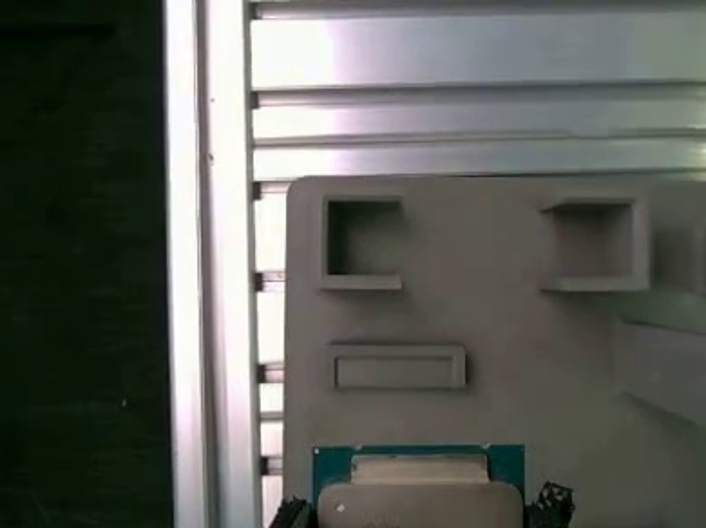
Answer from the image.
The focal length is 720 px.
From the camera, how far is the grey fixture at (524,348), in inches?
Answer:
Around 12.1 inches
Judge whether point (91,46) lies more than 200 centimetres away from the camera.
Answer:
No
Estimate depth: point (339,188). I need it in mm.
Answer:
Around 309 millimetres
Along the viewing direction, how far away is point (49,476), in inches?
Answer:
Around 45.2 inches
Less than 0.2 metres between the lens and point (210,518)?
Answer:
No
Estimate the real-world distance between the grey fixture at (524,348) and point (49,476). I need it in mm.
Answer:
Around 1050 millimetres
